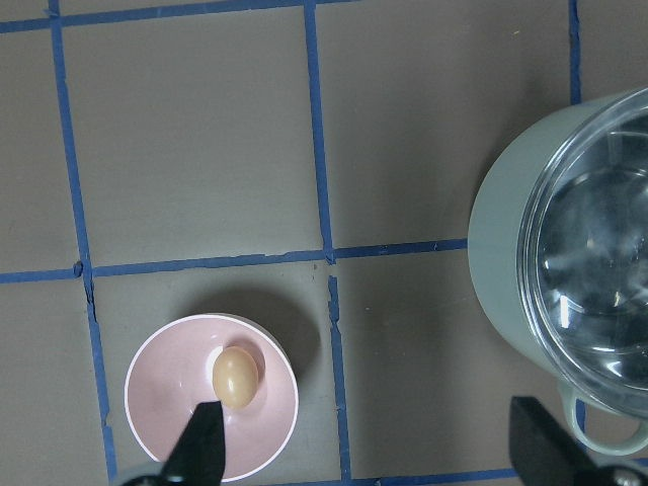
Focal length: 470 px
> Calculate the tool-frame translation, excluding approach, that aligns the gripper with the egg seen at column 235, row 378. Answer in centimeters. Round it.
Move the gripper 10 cm left and 9 cm down.
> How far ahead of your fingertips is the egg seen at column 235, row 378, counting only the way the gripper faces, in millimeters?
Looks like 263 mm.
